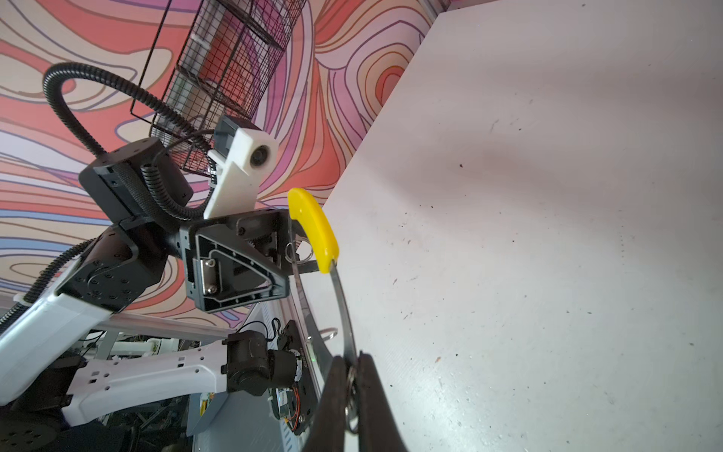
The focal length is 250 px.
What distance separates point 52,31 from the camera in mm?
402

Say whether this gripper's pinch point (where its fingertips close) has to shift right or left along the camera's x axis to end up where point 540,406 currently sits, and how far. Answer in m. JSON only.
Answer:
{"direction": "right", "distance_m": 0.183}

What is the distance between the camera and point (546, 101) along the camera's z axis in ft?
1.080

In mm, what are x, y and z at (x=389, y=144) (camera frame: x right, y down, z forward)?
(92, -165, 550)

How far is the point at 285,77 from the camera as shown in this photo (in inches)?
22.06

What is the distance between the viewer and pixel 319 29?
0.545 metres

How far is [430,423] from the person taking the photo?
300mm

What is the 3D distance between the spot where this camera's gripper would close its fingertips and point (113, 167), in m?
0.245

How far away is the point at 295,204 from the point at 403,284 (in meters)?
0.301

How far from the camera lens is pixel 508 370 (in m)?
0.262

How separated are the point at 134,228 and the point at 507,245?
410 mm

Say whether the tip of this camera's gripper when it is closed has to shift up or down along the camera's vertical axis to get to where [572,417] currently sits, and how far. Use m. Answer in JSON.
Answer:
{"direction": "down", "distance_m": 0.106}

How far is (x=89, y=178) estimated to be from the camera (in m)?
0.217

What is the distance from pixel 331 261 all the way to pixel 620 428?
0.899ft

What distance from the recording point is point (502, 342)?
0.901 ft

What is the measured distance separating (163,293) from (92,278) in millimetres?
506

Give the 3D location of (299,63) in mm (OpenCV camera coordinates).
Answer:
(-106, -335, 559)

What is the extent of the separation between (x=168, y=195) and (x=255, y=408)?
0.542 m

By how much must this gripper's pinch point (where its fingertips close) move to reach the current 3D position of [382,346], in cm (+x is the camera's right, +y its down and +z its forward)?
(5.5, 12.4, 29.4)

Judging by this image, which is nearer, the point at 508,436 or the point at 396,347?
the point at 508,436

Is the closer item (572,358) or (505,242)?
(572,358)

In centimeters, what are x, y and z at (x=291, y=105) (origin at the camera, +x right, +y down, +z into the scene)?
(-13.0, -26.2, 59.0)

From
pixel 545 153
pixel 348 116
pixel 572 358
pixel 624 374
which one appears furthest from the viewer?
pixel 348 116

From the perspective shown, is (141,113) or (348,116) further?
(348,116)

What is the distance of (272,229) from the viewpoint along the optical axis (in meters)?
0.258

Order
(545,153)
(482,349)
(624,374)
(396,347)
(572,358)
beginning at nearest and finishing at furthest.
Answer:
(624,374) < (572,358) < (482,349) < (545,153) < (396,347)

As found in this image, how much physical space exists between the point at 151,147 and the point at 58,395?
353 millimetres
